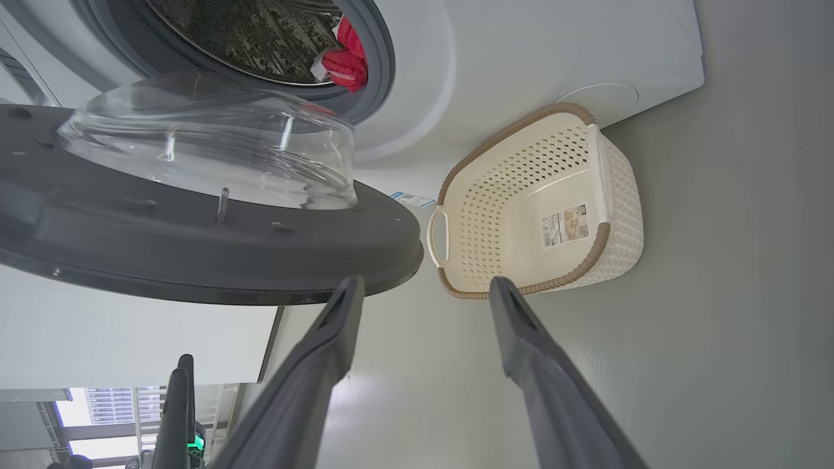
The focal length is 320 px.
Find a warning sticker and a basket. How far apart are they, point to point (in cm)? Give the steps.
Warning sticker: pixel (563, 223), depth ≈ 48.9 cm
Basket: pixel (539, 199), depth ≈ 53.5 cm
Offset in the image plane ≈ 4.5 cm
Depth offset = 53.5 - 48.9 = 4.6 cm
Straight-line distance = √(offset in the image plane² + depth offset²) = √(4.5² + 4.6²) = 6.4 cm
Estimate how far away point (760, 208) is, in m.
0.306
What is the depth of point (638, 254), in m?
0.371
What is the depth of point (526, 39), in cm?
29.4
